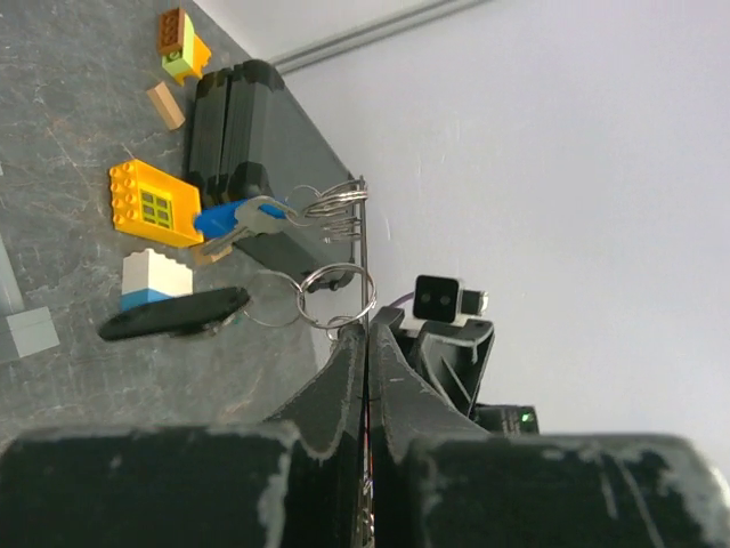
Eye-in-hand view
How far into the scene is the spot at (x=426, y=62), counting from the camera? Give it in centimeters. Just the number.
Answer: 88.8
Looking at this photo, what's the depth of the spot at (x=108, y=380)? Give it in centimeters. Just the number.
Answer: 42.8
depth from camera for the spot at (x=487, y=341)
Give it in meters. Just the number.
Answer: 0.380
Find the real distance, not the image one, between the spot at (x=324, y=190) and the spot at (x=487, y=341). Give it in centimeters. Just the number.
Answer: 44.9
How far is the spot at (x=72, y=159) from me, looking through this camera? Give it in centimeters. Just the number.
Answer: 44.4
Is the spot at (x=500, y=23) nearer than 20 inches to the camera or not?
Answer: No
